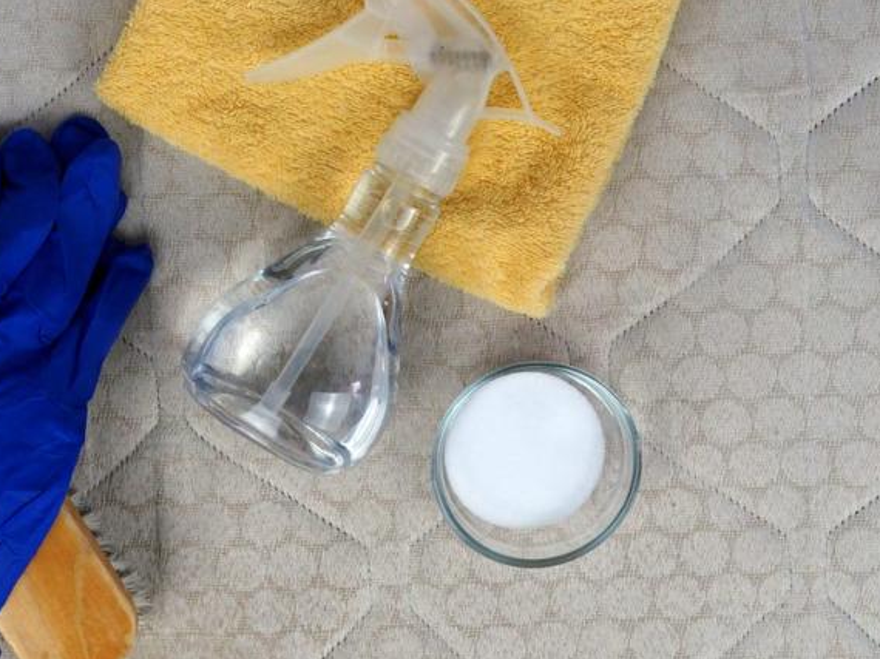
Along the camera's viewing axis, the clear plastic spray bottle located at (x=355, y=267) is 69.0 cm out.
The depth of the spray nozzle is 67.1 cm.
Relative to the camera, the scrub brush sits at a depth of 72.8 cm.
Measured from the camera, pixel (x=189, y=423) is 74.0 cm away.
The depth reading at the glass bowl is 72.0 cm.
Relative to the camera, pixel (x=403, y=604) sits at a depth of 73.9 cm.
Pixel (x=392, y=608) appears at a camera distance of 74.0 cm.
